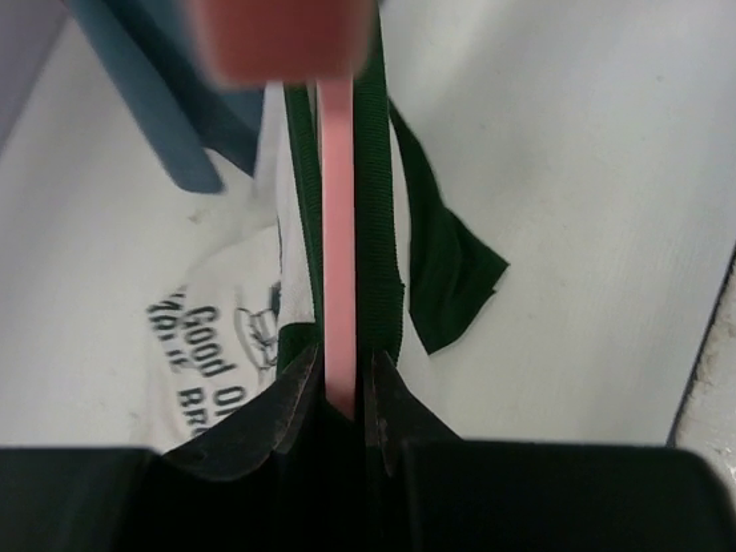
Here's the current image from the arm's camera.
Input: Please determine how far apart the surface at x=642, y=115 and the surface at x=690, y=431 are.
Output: Estimated: 25.4 cm.
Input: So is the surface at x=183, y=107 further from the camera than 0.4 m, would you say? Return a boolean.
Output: False
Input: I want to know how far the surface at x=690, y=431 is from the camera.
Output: 37.4 cm, roughly.
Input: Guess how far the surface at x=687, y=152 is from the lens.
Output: About 42.1 cm from the camera.
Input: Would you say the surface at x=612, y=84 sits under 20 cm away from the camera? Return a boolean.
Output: False
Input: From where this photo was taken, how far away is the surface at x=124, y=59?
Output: That's 27.9 cm.
